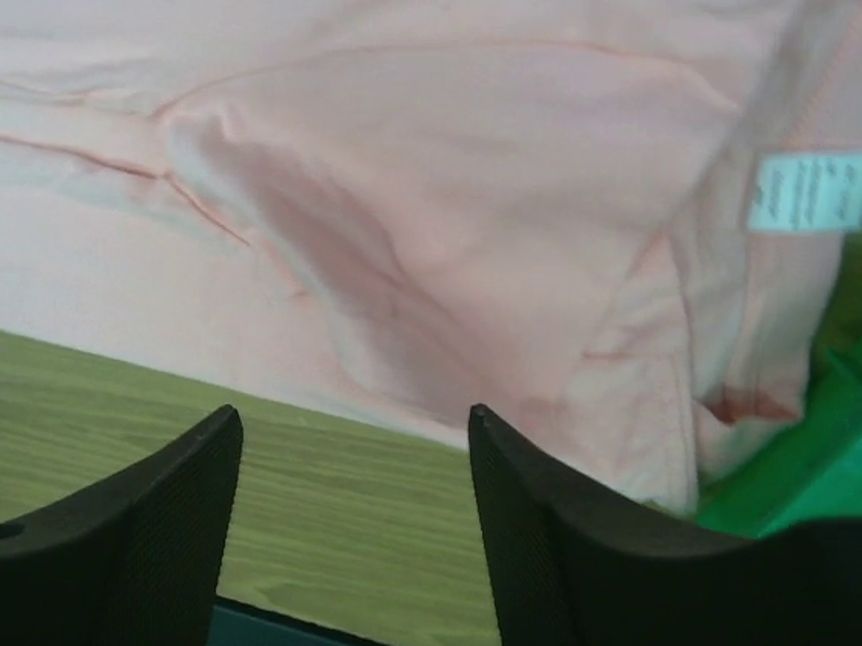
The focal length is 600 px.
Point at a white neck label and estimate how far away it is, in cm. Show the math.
Pixel: (806, 193)
Edges: (803, 154), (805, 232)
Size in pixels = √((805 - 803)² + (232 - 154)²) = 78 px
Physical size ≈ 2.6 cm
Depth = focal length · physical size / size in pixels = 600 · 2.6 / 78 = 20.0 cm
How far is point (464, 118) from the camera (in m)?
0.226
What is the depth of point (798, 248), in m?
0.209
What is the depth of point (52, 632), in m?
0.062
